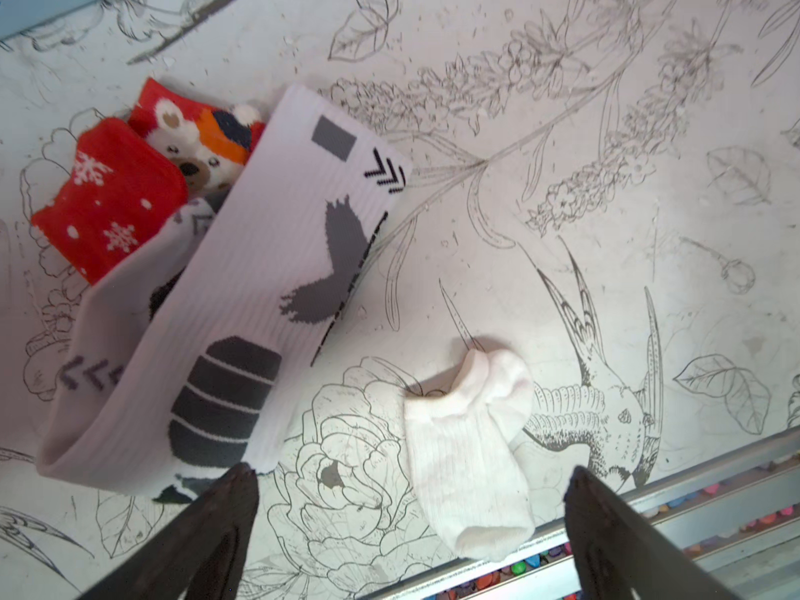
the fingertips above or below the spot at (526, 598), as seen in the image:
Above.
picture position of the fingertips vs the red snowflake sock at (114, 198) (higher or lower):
Lower.
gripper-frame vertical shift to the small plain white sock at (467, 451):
Down 2.8 inches.
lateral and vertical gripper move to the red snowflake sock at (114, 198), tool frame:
Left 6.1 inches; up 2.0 inches.
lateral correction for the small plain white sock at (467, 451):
Right 1.2 inches.
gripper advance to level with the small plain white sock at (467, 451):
2.7 inches.
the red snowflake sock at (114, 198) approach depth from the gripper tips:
4.6 inches.
